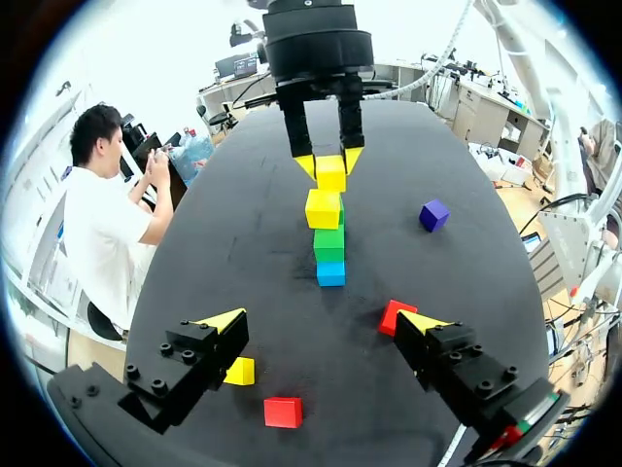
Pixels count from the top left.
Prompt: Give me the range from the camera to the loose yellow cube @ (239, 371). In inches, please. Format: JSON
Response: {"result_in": 6.3}

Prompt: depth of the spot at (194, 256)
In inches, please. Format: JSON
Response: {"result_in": 11.2}

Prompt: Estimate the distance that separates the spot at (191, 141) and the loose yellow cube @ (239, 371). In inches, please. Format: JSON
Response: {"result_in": 81.0}

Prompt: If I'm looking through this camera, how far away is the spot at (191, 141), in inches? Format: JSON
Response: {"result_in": 59.5}

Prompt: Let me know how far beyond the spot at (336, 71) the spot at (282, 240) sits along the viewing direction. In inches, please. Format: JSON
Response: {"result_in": 6.6}

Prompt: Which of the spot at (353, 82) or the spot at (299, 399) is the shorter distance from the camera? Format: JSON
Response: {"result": "spot at (353, 82)"}

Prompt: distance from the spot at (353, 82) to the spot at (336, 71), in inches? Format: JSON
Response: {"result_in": 1.0}

